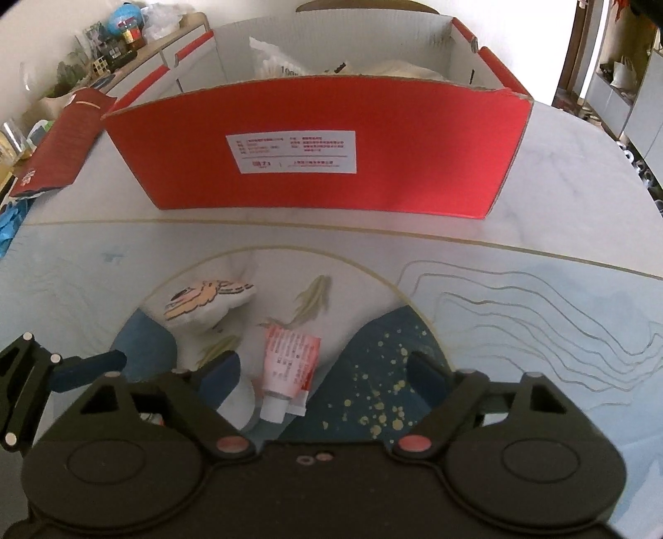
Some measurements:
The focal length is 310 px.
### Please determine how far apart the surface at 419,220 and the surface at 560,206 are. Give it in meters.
0.142 m

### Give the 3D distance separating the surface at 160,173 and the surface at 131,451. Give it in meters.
0.213 m

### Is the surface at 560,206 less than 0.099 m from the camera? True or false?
False

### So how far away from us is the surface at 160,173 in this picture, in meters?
0.201 m

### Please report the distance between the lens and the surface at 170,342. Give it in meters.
0.184 m

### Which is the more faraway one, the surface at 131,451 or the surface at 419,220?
The surface at 419,220

